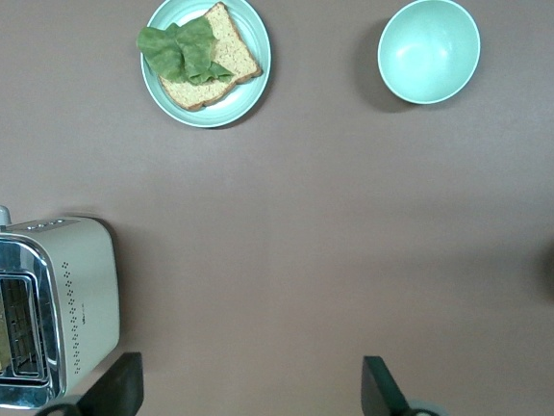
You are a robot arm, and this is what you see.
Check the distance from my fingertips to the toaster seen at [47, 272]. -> Distance from the claw tips to the toaster seen at [47, 272] is estimated at 0.419 m.
